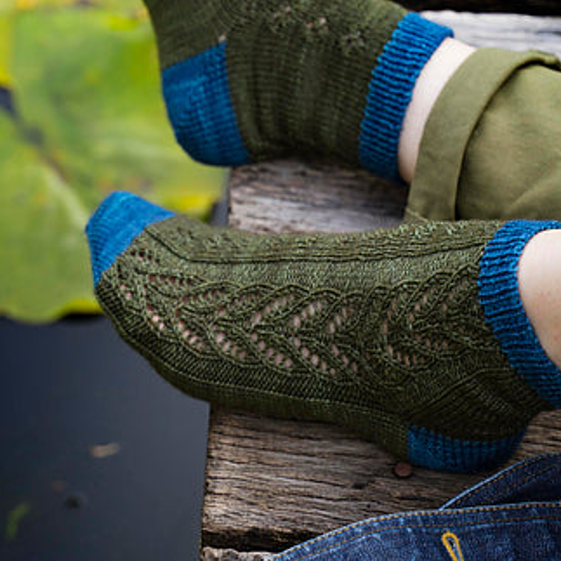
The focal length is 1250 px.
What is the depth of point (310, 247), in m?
0.70
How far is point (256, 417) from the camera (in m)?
0.72
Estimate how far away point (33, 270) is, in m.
0.95
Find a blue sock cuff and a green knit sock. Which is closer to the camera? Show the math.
Blue sock cuff: pixel (516, 315), depth ≈ 60.0 cm
Green knit sock: pixel (337, 325), depth ≈ 67.2 cm
Compare the depths: 60.0 < 67.2
Closer: blue sock cuff
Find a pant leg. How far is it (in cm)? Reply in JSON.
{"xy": [542, 139], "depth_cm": 68.9}
